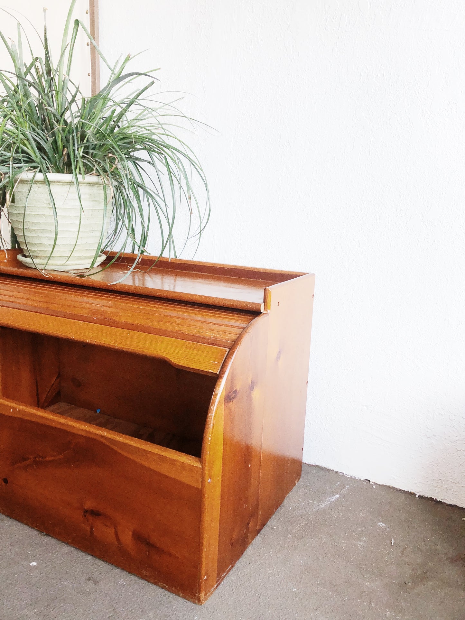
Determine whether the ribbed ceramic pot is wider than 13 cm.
yep

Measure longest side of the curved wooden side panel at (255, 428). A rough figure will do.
Best guess, 58 cm.

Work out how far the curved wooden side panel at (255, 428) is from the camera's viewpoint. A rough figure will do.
105 cm, roughly.

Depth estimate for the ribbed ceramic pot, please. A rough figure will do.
118 cm, roughly.

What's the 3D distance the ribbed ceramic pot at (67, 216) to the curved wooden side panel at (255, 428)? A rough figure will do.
Looks like 55 cm.

